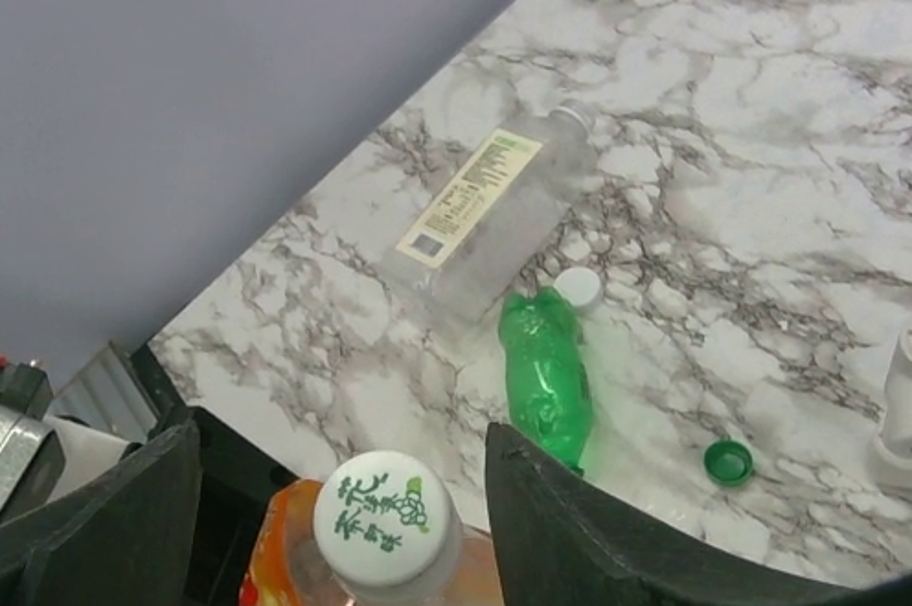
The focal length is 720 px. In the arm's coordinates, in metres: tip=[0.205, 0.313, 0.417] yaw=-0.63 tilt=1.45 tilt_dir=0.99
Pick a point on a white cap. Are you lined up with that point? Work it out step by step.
White cap: pixel (388, 533)
Where the gripper would land if lowered straight down: (361, 460)
Offset right in the image ≈ 0.005 m
Offset up in the image ≈ -0.016 m
Image right, in the arm's axes = (cos(yaw), sin(yaw)) = (cos(-0.63), sin(-0.63)) = (0.808, -0.589)
Image up, in the arm's axes = (-sin(yaw), cos(yaw)) = (0.589, 0.808)
Move = offset right · image right + offset up · image up = 0.005 · (0.808, -0.589) + (-0.016) · (0.589, 0.808) = (-0.005, -0.016) m
Target = tip + move = (0.205, 0.313) + (-0.005, -0.016) = (0.200, 0.297) m
Distance to move = √((-0.005)² + (-0.016)²) = 0.017 m
Lined up (within 0.02 m)? 0.017 < 0.02, so yes
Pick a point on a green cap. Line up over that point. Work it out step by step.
Green cap: pixel (727, 460)
Where the gripper would land if lowered straight down: (361, 460)
Offset right in the image ≈ 0.103 m
Offset up in the image ≈ 0.130 m
Image right, in the arm's axes = (cos(yaw), sin(yaw)) = (cos(-0.63), sin(-0.63)) = (0.808, -0.589)
Image up, in the arm's axes = (-sin(yaw), cos(yaw)) = (0.589, 0.808)
Move = offset right · image right + offset up · image up = 0.103 · (0.808, -0.589) + 0.130 · (0.589, 0.808) = (0.160, 0.044) m
Target = tip + move = (0.205, 0.313) + (0.160, 0.044) = (0.365, 0.357) m
Distance to move = √(0.160² + 0.044²) = 0.166 m
Lined up already (within 0.02 m)? 0.166 ≥ 0.02, so no
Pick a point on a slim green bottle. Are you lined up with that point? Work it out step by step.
Slim green bottle: pixel (548, 388)
Where the gripper would land if lowered straight down: (361, 460)
Offset right in the image ≈ -0.001 m
Offset up in the image ≈ 0.188 m
Image right, in the arm's axes = (cos(yaw), sin(yaw)) = (cos(-0.63), sin(-0.63)) = (0.808, -0.589)
Image up, in the arm's axes = (-sin(yaw), cos(yaw)) = (0.589, 0.808)
Move = offset right · image right + offset up · image up = -0.001 · (0.808, -0.589) + 0.188 · (0.589, 0.808) = (0.110, 0.152) m
Target = tip + move = (0.205, 0.313) + (0.110, 0.152) = (0.315, 0.465) m
Distance to move = √(0.110² + 0.152²) = 0.188 m
Lined up (within 0.02 m)? 0.188 ≥ 0.02, so no
